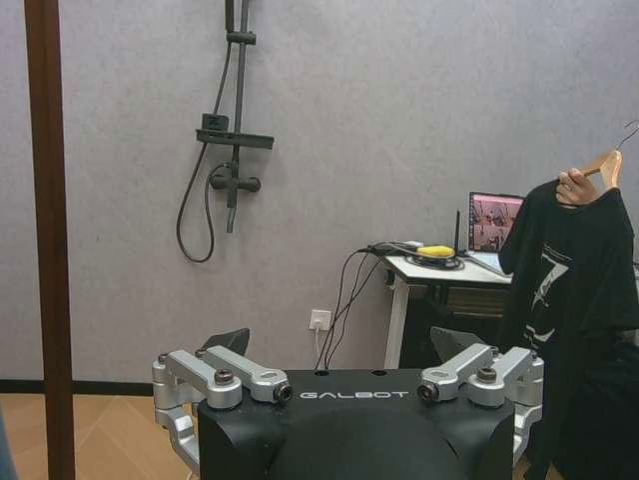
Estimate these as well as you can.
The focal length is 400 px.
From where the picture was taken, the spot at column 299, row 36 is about 1499 mm away.
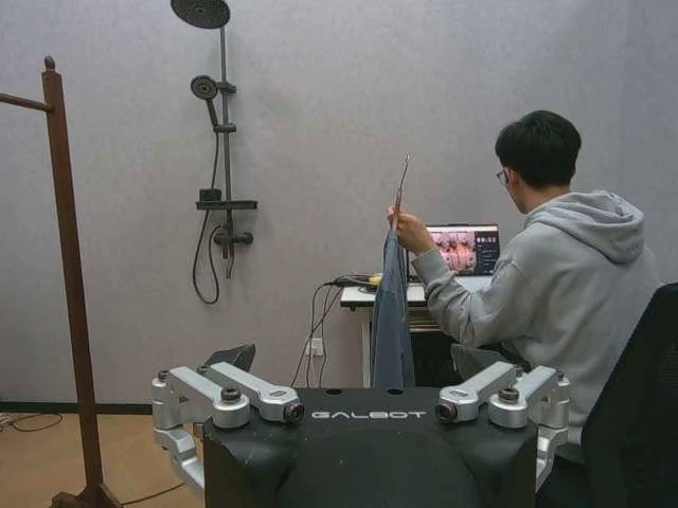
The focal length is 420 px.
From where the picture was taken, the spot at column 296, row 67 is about 1964 mm away.
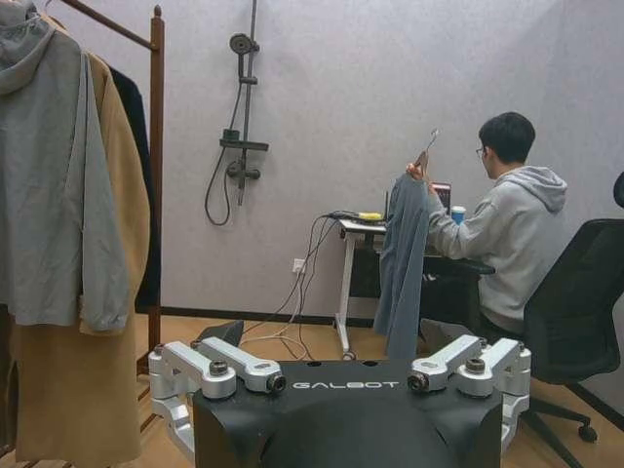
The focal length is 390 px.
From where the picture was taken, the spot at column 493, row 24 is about 2283 mm away.
